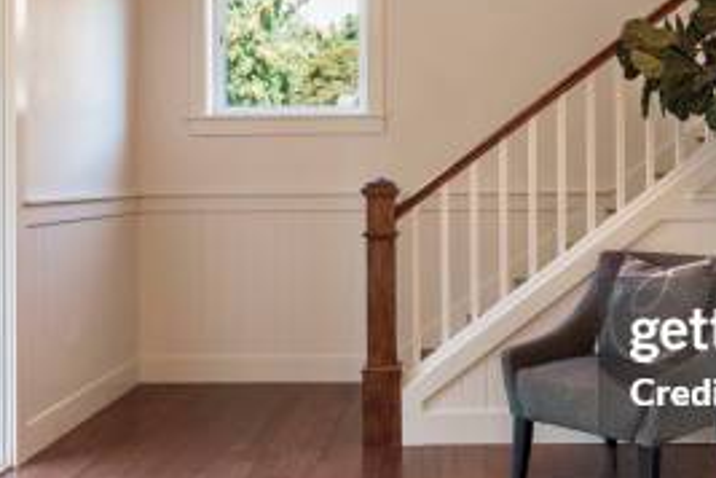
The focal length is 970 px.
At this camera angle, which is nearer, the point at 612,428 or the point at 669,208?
the point at 612,428

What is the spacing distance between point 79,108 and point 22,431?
150cm

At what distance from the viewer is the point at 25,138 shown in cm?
410

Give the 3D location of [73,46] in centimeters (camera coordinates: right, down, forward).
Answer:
(-132, -91, 466)

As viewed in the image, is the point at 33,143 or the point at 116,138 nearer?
the point at 33,143

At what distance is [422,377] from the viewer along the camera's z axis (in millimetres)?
4268

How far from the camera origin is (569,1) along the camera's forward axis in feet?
17.3

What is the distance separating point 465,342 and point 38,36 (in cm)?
225

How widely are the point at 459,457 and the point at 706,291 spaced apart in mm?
1296

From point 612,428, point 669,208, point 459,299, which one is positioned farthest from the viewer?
point 459,299

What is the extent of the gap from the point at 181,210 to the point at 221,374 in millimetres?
958

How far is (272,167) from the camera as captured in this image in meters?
5.60

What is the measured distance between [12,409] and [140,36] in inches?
93.6

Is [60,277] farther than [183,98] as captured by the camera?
No

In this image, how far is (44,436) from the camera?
14.6 feet

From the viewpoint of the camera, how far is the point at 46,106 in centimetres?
433

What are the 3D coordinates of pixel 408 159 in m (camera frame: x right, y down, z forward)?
(0.30, -0.45, 5.50)

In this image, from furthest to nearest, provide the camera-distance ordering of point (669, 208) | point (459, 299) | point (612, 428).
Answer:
point (459, 299)
point (669, 208)
point (612, 428)

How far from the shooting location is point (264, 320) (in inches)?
223

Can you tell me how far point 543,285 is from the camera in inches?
164

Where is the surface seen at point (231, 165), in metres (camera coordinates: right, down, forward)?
(-0.71, -0.43, 5.63)

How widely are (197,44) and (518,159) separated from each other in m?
1.94

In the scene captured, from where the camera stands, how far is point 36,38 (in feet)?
13.9
